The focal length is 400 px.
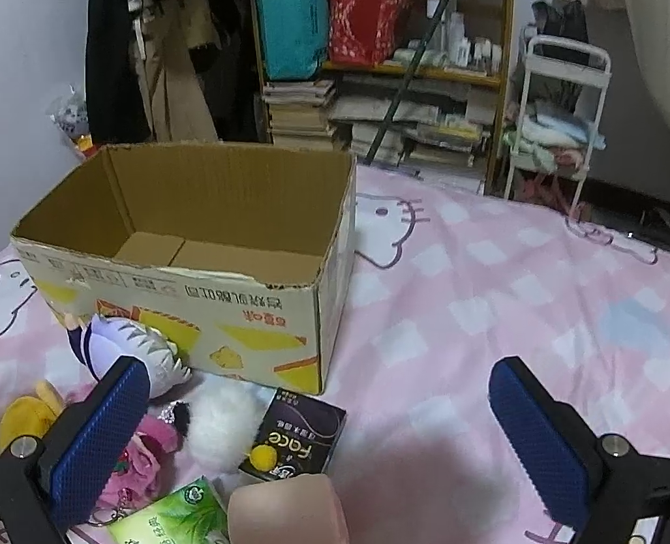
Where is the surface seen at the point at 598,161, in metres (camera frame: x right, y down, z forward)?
(0.892, -0.353, 1.106)

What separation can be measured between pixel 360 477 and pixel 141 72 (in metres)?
1.15

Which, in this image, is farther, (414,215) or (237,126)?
(237,126)

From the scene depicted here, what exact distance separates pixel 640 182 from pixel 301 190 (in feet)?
4.41

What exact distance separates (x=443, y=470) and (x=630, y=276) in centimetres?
30.5

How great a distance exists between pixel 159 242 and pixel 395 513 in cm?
33.0

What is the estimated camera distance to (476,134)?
3.285 ft

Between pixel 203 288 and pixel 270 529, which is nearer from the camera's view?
pixel 270 529

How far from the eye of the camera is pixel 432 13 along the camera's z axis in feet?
2.81

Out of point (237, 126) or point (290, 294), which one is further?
point (237, 126)

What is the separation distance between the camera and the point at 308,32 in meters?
0.90

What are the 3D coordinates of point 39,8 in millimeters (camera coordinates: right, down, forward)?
(-899, -785, 774)

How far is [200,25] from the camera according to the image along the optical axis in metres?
0.96

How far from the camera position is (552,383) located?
271 mm

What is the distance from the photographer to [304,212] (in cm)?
34.0

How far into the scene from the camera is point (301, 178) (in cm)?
31.8

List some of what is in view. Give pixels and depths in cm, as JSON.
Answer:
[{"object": "green tissue pack", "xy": [171, 534], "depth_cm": 18.0}, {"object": "white cart", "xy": [558, 119], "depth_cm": 82.4}, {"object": "cluttered shelf", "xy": [387, 6], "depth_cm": 83.8}, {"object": "purple-and-white doll", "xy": [126, 346], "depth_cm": 21.9}, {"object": "black-and-white fluffy ball", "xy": [220, 426], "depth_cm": 21.8}, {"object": "pink roll-shaped squishy", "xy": [297, 534], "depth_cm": 15.4}]

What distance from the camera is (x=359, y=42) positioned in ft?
3.01
